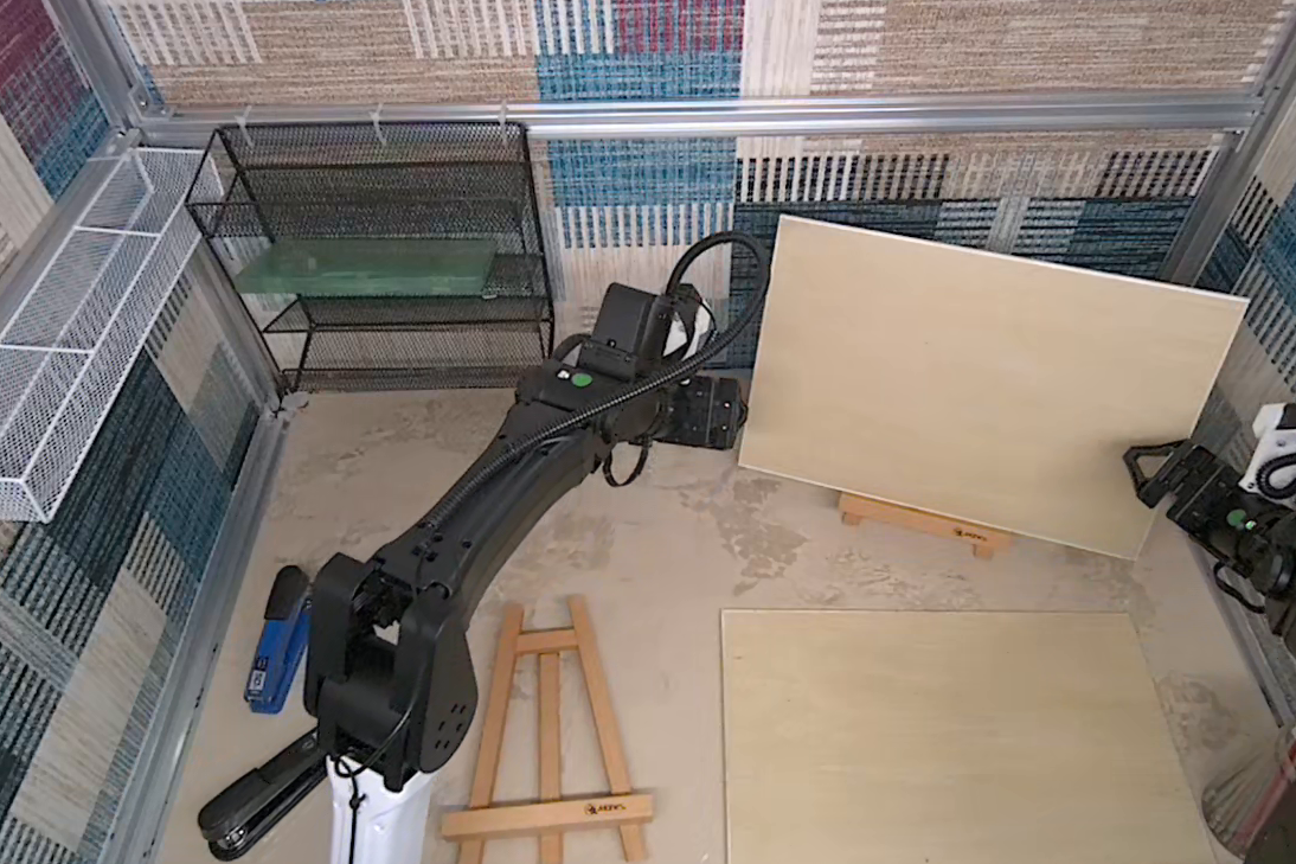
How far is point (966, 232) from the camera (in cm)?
111.2
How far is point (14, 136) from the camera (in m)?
0.793
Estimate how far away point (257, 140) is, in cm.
94.2
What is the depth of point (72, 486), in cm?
69.7
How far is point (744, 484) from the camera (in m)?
1.122
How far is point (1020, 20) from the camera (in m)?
0.903
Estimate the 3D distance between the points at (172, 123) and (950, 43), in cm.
81.1
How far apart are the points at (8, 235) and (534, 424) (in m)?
0.530
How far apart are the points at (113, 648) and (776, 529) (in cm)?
72.1
